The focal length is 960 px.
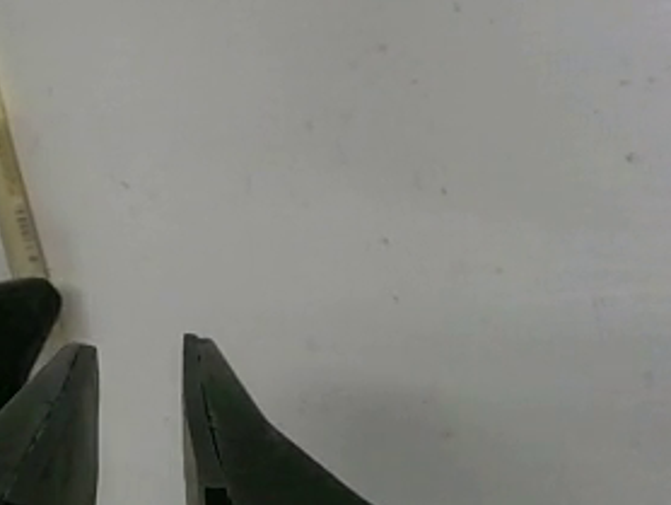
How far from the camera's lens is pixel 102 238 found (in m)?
0.301

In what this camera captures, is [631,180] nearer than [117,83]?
Yes

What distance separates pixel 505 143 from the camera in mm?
248

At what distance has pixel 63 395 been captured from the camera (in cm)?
11.3

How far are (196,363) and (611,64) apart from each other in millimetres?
147

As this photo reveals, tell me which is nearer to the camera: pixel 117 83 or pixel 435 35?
pixel 435 35

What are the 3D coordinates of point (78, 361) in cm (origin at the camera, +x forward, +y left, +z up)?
(12.8, 3.5, -1.5)

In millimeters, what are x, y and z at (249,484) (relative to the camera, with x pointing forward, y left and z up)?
(89, 8, -21)

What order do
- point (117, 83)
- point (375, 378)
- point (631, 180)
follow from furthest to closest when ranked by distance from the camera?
point (117, 83), point (375, 378), point (631, 180)

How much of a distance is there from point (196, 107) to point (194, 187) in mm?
24

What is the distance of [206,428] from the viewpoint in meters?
0.104

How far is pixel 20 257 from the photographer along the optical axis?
314 millimetres

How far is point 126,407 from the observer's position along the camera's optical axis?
30.2cm

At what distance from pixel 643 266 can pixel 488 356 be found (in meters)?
0.043

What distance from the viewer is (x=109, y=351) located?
0.303 m

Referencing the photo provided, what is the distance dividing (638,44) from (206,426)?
168mm

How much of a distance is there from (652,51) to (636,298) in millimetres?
57

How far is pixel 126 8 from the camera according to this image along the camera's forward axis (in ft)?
0.947

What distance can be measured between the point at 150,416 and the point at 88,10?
0.429 ft

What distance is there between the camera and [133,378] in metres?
0.301

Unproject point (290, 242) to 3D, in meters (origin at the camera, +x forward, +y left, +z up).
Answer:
(0.274, 0.013, 0.003)

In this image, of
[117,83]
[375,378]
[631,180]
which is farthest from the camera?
[117,83]

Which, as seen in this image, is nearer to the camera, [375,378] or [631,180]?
[631,180]
